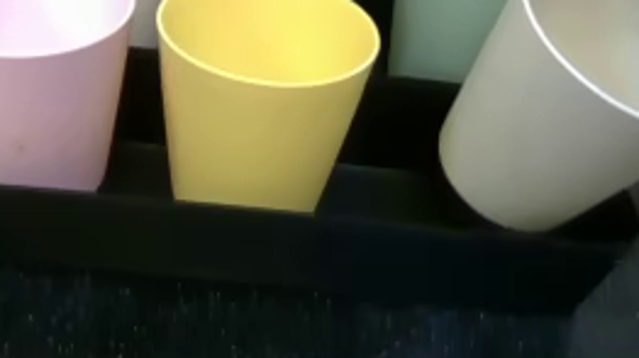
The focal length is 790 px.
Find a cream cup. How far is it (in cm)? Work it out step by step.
Position in the image: (564, 103)
Endpoints: (505, 3), (635, 183)
Apparent size = sqrt((635 - 505)**2 + (183 - 3)**2) = 222 px
Physical size ~ 7.0 cm
Distance = focal length * physical size / apparent size = 790 * 7.0 / 222 = 24.9 cm
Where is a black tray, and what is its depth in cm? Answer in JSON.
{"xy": [223, 244], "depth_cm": 27.3}
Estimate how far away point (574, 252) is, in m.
0.267
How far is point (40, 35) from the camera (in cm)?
30.6
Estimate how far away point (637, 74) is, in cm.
26.6
